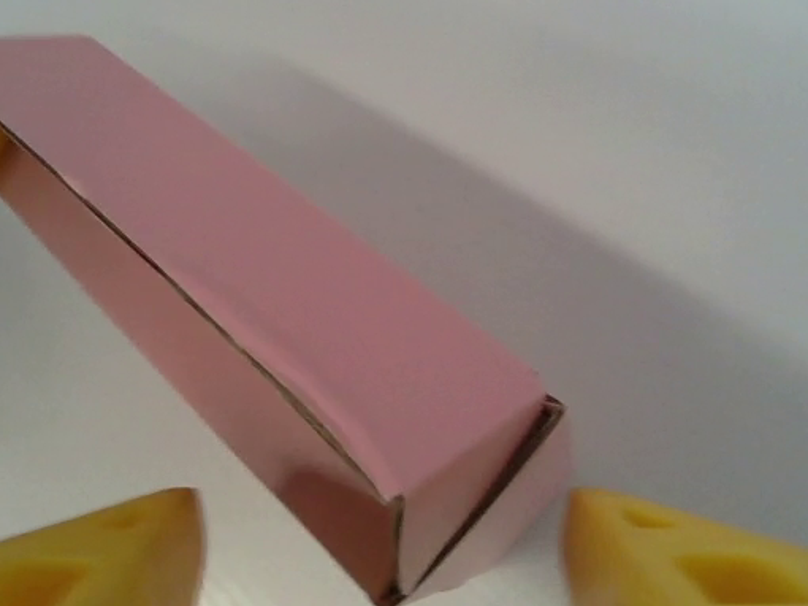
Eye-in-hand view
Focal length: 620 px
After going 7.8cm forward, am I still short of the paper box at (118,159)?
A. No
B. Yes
A
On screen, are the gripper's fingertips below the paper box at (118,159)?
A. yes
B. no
A
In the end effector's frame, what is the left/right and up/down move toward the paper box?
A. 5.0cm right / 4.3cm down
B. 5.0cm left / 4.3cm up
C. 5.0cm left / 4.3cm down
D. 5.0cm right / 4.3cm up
B
